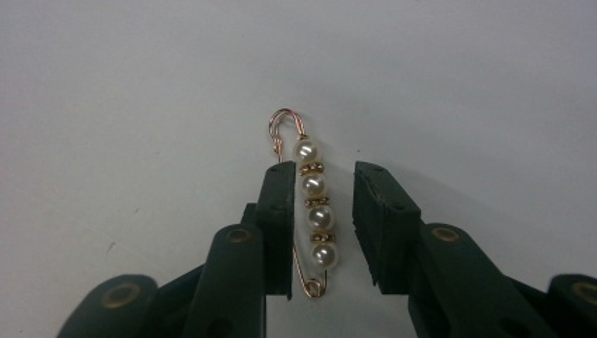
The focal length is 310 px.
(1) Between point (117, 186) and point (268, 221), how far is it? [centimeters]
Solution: About 10.3 cm.
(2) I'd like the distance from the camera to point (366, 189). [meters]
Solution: About 0.085 m.
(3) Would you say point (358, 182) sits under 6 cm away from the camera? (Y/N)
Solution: N.
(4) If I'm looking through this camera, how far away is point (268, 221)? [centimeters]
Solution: About 7.2 cm.
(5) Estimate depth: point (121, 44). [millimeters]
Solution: About 154 mm.
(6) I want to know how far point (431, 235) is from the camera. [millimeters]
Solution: About 70 mm.
